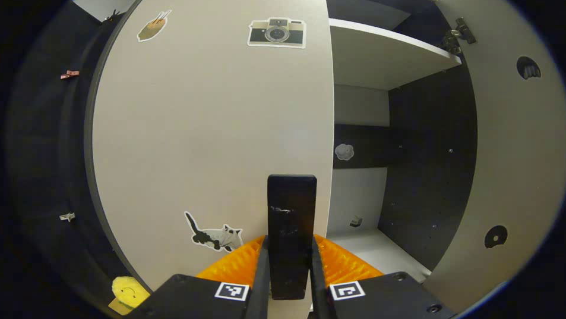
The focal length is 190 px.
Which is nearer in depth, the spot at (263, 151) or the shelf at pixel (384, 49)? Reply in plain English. In the depth comparison of the spot at (263, 151) and the shelf at pixel (384, 49), the closer one is the spot at (263, 151).
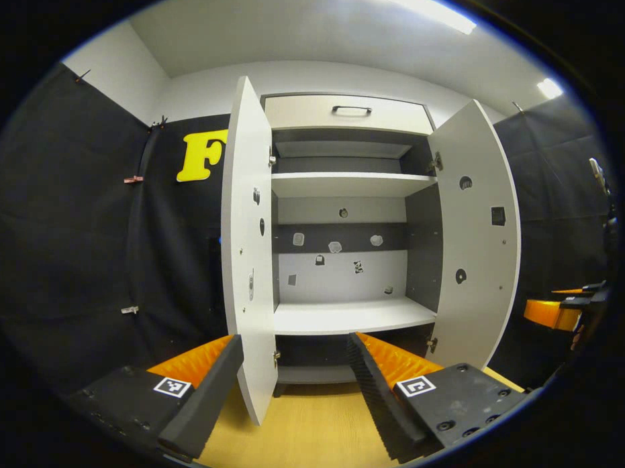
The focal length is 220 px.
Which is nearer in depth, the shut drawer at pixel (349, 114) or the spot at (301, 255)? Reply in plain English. In the depth comparison of the shut drawer at pixel (349, 114) and the spot at (301, 255), the closer one is the shut drawer at pixel (349, 114).
